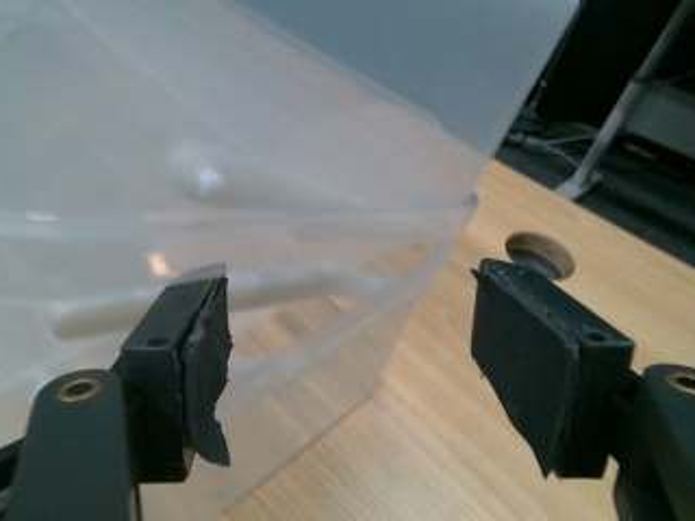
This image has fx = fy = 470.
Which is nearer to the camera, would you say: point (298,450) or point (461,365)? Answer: point (298,450)
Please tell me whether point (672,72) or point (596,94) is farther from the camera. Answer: point (596,94)
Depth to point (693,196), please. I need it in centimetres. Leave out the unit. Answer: 169
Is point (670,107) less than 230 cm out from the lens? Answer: yep
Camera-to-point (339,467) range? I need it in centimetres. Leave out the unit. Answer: 22
